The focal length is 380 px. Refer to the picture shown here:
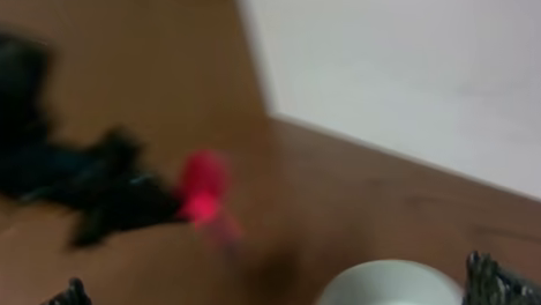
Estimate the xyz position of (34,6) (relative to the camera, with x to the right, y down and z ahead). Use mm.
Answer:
(-509, -313, 804)

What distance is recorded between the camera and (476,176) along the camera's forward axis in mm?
581

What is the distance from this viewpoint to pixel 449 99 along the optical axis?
1.888 ft

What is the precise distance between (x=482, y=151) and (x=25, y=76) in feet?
1.882

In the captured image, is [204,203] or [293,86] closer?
[204,203]

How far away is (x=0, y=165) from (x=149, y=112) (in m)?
0.720

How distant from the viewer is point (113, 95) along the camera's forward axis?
0.923m

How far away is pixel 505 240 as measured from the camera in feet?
1.493

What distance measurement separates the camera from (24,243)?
30.23 inches

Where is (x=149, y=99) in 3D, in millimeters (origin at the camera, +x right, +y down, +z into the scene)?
(-314, -135, 970)

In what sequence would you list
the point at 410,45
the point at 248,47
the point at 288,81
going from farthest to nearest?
the point at 248,47 > the point at 288,81 > the point at 410,45

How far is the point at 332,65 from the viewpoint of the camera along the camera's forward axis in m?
0.798

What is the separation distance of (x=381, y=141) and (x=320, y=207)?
0.219m

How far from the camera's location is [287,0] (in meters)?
0.851

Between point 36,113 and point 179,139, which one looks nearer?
point 36,113

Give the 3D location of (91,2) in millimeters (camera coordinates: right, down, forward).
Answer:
(-407, -339, 856)

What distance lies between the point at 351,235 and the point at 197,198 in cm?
27.6

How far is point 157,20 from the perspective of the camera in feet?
3.065

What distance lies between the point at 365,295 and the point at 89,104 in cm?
79.9

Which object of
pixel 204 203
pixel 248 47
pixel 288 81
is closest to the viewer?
pixel 204 203

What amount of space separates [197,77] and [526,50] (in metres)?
0.760

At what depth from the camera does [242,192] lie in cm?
73.4

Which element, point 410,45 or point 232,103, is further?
point 232,103
